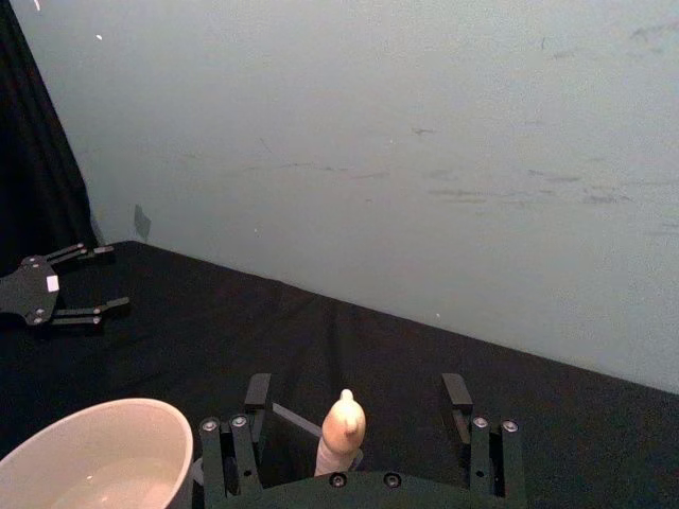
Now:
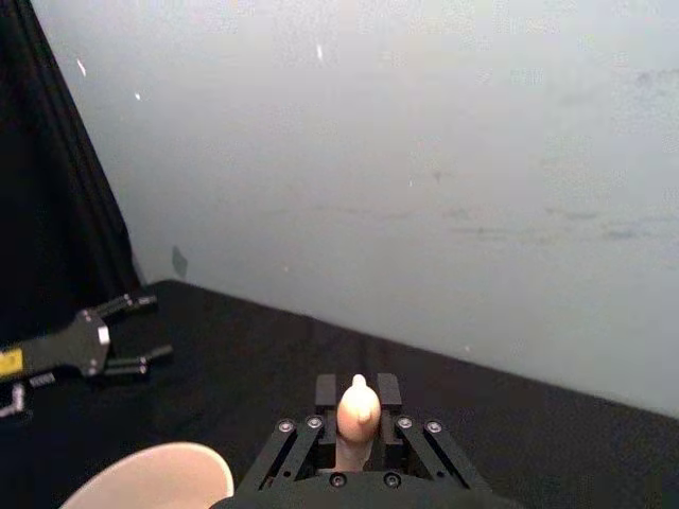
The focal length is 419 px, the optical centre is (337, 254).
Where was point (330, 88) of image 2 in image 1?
[311, 33]
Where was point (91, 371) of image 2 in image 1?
[37, 320]
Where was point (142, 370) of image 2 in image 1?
[95, 321]
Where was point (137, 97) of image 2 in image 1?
[95, 36]
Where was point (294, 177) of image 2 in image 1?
[268, 131]
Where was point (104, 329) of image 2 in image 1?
[53, 277]
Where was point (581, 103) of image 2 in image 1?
[574, 58]
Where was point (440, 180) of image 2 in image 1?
[422, 138]
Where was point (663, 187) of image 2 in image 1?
[648, 150]
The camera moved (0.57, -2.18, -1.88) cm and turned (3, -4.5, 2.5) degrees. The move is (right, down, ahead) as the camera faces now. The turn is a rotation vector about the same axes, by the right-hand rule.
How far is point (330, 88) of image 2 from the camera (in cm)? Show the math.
Match in image 1: (311, 33)
Lens distortion: small
With the camera's turn undone = (311, 33) rotated by (-3, 4.5, -2.5) degrees = (335, 61)
Disparity in y = 61 - 88 = -27 px
Pixels from centre = 61 - 254 = -193 px
Depth = (focal length × move down - pixels from centre × move ahead) / disparity = (419 × (-2.18) - (-193) × (-1.88)) / (-27) = (-913.42 - 362.84) / (-27) = -1276.26 / (-27) = 47.3 cm
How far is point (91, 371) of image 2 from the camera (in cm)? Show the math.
Match in image 1: (37, 320)
Lens distortion: small
With the camera's turn undone = (37, 320) rotated by (-3, 4.5, -2.5) degrees = (85, 351)
Disparity in y = 351 - 371 = -20 px
Pixels from centre = 351 - 254 = 97 px
Depth = (focal length × move down - pixels from centre × move ahead) / disparity = (419 × (-2.18) - 97 × (-1.88)) / (-20) = (-913.42 - (-182.36)) / (-20) = -731.06 / (-20) = 36.6 cm
